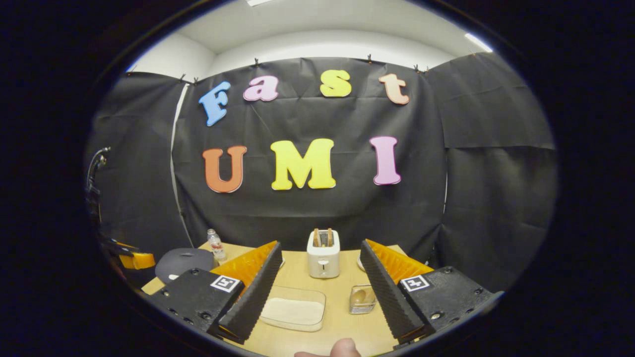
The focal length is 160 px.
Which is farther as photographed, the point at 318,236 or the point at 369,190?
the point at 369,190

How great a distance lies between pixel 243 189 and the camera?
2.786 ft

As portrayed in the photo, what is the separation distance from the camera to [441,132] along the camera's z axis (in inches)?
33.30

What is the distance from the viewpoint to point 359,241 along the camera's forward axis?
0.861m

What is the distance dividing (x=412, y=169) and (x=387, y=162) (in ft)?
0.592

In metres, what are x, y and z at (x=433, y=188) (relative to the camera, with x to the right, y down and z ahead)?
(0.752, 0.047, 0.847)

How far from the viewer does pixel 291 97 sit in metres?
0.857

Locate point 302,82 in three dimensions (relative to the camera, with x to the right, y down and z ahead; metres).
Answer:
(-0.106, -0.745, 0.854)

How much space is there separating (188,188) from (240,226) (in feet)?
1.479

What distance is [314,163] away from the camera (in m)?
0.880

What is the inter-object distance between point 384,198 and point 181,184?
126.0cm

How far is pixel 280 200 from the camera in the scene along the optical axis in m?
0.864

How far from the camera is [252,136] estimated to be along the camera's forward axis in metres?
0.847

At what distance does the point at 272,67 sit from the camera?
83.0cm

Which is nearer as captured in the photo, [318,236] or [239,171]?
[318,236]

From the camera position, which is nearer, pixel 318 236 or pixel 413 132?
pixel 318 236

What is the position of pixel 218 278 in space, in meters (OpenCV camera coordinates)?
(-0.058, 0.063, 0.062)

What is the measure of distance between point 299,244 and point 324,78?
3.982ft

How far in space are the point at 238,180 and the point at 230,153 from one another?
18.9 centimetres

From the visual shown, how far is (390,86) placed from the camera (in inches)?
34.38

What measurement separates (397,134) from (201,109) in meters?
1.306
